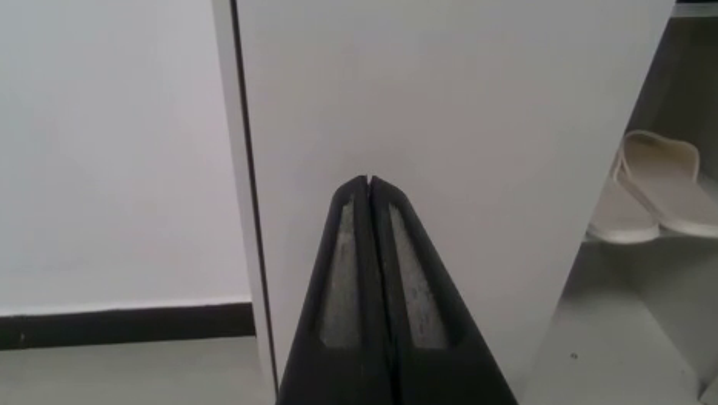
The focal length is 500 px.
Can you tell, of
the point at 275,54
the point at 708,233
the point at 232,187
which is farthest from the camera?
the point at 232,187

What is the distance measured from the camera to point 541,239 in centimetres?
43.4

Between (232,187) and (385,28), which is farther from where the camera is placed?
(232,187)

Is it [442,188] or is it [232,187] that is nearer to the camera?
[442,188]

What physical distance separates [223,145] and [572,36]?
484 mm

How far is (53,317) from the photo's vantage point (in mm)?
828

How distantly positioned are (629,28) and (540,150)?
0.310ft

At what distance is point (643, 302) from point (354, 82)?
0.69 meters

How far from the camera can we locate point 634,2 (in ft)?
1.07

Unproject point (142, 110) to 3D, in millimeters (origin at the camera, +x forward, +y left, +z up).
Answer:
(652, 287, 122)

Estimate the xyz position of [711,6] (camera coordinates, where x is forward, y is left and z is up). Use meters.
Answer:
(0.406, -0.269, 0.149)

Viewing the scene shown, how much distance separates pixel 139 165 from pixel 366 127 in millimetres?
473

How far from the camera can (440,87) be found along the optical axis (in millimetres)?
338

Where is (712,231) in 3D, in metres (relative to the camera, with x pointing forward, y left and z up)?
(0.542, -0.365, -0.031)

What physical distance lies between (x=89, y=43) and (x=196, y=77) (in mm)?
130

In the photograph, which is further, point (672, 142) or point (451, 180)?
point (672, 142)

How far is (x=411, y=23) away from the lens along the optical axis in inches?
12.21

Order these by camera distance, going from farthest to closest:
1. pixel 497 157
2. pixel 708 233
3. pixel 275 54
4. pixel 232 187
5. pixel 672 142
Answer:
pixel 232 187
pixel 672 142
pixel 708 233
pixel 497 157
pixel 275 54

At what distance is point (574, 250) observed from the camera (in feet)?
1.46

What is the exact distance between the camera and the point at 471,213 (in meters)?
0.41

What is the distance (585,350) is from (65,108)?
0.79 metres

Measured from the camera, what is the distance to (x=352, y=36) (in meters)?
0.31

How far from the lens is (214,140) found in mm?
690
